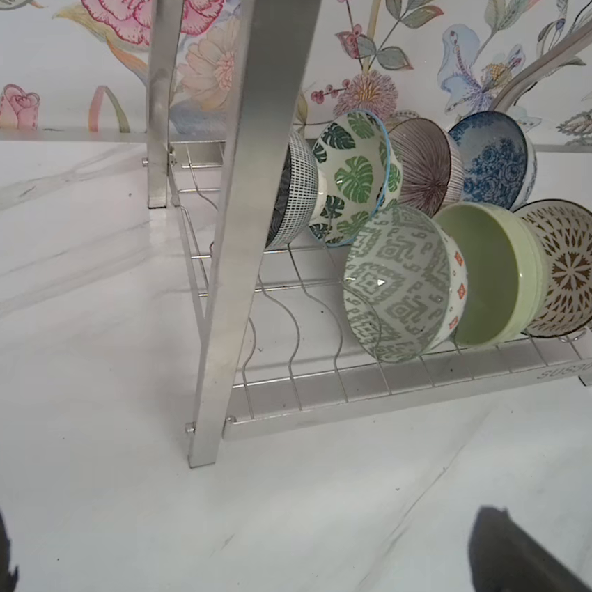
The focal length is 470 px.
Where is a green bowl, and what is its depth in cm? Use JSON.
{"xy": [496, 239], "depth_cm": 36.0}
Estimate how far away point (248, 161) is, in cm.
16.0
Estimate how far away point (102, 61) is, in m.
0.553
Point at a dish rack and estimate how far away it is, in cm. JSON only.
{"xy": [287, 373], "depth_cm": 41.6}
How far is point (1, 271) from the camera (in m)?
0.438
